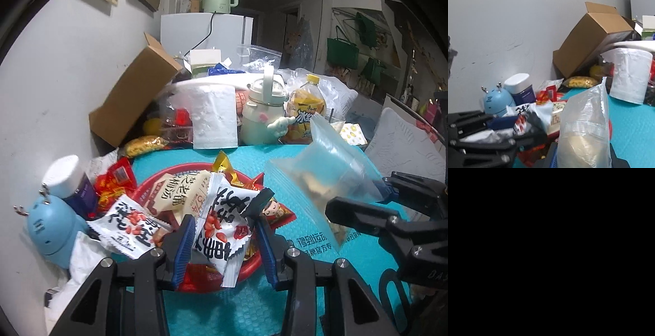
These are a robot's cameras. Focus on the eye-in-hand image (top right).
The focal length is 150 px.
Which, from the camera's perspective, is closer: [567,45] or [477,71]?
[477,71]

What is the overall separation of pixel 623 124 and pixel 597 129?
0.737 feet

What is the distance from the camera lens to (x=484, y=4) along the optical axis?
33.4 cm

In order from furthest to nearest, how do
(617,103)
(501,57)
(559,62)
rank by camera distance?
(559,62), (501,57), (617,103)

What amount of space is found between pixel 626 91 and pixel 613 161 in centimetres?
27.2

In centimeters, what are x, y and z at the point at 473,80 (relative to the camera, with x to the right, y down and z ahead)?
(-20.8, -1.6, 36.1)

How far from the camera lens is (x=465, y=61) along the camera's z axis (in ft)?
1.107

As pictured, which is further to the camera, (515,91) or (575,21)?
(575,21)

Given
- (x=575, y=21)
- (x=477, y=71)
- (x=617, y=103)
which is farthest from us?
(x=575, y=21)

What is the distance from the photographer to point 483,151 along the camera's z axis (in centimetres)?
11.6

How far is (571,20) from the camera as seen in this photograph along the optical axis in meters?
0.573

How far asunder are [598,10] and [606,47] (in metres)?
0.124

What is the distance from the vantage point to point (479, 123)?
17.3 centimetres

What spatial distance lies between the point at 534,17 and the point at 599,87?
41.4cm

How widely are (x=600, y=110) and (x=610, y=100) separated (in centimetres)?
27.5

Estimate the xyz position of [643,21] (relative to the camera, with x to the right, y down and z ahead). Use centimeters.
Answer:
(35.9, -28.0, 49.6)

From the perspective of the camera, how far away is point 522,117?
0.188 m

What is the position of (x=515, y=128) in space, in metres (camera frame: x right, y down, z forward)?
(-0.047, 0.054, 0.181)

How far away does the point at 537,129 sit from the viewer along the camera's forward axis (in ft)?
0.555

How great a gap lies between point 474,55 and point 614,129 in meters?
0.382

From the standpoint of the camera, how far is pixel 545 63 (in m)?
0.529

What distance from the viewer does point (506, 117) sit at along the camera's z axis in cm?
19.0

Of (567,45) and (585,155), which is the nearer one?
(585,155)
